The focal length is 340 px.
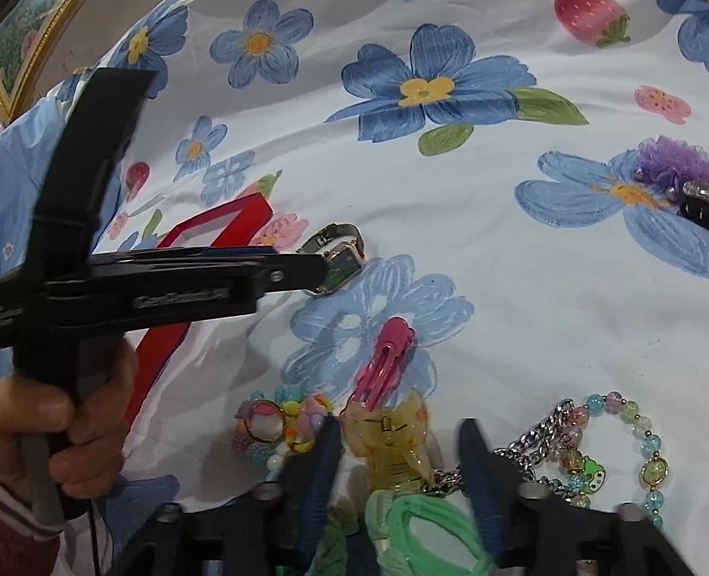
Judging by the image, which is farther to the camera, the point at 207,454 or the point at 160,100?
the point at 160,100

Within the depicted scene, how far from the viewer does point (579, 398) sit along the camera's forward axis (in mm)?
116

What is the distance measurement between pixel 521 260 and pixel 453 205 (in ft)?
0.241

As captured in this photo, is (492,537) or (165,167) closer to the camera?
(492,537)

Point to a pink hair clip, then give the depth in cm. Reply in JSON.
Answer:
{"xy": [383, 362], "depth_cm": 16.6}

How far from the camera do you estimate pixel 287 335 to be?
0.215 meters

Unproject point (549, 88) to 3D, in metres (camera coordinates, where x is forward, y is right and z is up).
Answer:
(0.314, 0.219, 0.252)

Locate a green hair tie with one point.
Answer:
(435, 541)

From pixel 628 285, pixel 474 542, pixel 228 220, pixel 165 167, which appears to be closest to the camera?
pixel 474 542

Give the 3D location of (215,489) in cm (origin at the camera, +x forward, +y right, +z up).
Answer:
(14.9, -7.8, -10.3)

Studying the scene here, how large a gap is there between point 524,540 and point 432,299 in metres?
0.143

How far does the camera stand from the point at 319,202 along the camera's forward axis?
12.47 inches

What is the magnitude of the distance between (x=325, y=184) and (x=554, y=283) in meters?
0.246

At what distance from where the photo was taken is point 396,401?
15.2 cm

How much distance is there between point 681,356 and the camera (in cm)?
10.0

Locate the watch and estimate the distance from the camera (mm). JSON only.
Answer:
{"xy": [341, 258], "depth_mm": 225}

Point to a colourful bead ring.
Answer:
[273,428]

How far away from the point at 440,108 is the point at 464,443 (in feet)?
1.196

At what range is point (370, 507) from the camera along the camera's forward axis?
109mm

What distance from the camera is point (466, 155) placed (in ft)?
0.916

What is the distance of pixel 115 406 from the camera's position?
123 millimetres
